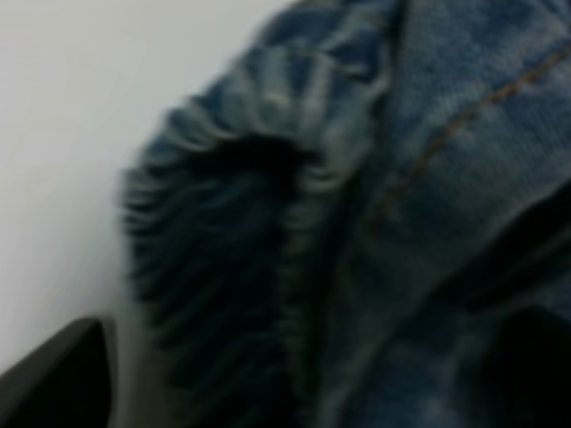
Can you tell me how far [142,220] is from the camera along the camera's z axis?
0.116 m

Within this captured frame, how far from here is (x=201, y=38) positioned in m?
0.125

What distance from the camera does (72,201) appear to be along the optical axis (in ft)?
0.369

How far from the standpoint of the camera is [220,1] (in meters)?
0.127

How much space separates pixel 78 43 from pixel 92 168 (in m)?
0.024

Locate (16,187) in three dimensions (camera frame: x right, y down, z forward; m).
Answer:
(-0.049, -0.005, 0.107)

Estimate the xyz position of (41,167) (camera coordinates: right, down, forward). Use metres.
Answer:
(-0.045, -0.009, 0.110)

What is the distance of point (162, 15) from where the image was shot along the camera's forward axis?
4.83 inches

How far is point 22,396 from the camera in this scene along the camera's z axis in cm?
7.9

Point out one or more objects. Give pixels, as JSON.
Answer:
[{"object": "shorts", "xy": [355, 221]}]

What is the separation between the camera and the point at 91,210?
0.115 metres

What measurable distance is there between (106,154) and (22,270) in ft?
0.088

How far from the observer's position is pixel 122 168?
0.118m

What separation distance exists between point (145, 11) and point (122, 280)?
55 millimetres

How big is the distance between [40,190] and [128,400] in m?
0.045
